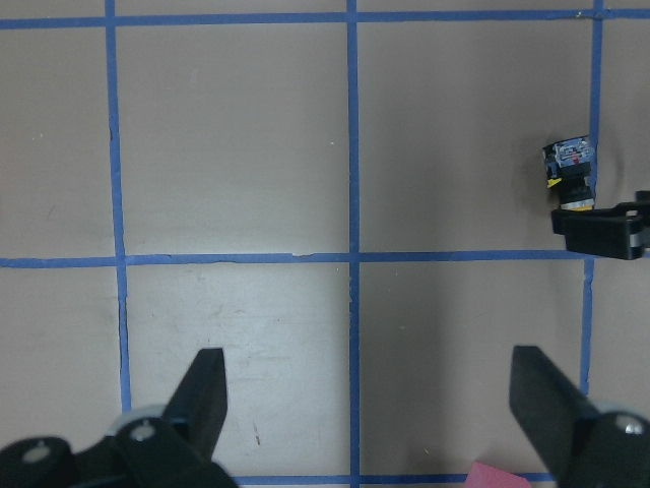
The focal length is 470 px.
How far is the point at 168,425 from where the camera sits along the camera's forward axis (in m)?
0.098

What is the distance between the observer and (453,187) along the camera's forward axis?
477mm

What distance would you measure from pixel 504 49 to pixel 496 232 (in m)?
0.185

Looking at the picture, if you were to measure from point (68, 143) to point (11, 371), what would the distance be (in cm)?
24.1

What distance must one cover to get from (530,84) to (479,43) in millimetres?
66

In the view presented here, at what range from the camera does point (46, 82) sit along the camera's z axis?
0.471 metres

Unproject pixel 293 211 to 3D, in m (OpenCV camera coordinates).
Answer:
(-0.037, -0.032, 0.477)

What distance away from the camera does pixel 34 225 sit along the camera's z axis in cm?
47.7

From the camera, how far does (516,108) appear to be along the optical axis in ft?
1.559

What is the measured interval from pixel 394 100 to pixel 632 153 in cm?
24.8

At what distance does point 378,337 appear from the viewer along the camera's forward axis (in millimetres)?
481

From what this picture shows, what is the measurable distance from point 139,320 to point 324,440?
0.741 feet

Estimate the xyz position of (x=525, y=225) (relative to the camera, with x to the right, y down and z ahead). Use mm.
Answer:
(199, -18, 478)

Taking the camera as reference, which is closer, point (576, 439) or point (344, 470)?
point (576, 439)

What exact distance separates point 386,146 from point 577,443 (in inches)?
15.57

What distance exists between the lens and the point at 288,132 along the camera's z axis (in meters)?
0.475

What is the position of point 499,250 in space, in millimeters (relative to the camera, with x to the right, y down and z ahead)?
(173, 8, 479)

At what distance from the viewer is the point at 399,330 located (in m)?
0.481

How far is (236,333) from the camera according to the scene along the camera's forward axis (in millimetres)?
481

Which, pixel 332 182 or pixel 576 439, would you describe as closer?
pixel 576 439
